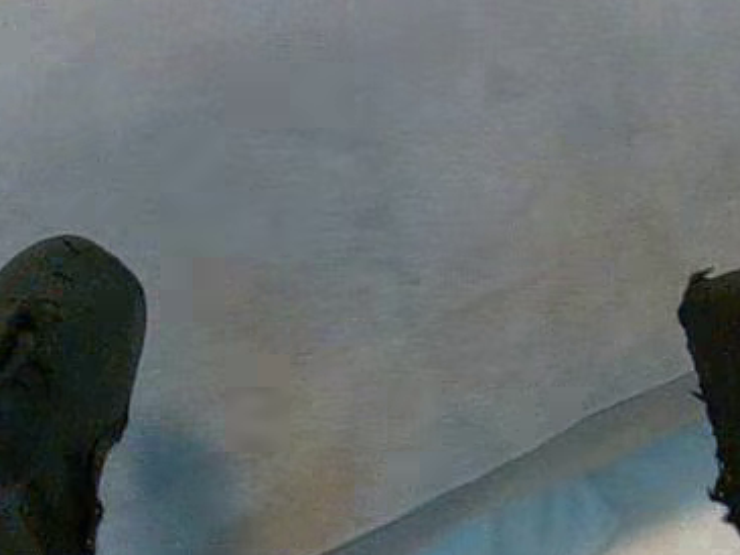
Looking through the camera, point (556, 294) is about 0.164 m away.
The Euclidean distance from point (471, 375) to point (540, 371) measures 0.015 m.
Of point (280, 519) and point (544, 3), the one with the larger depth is point (544, 3).
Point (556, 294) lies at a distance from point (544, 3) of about 0.067 m.
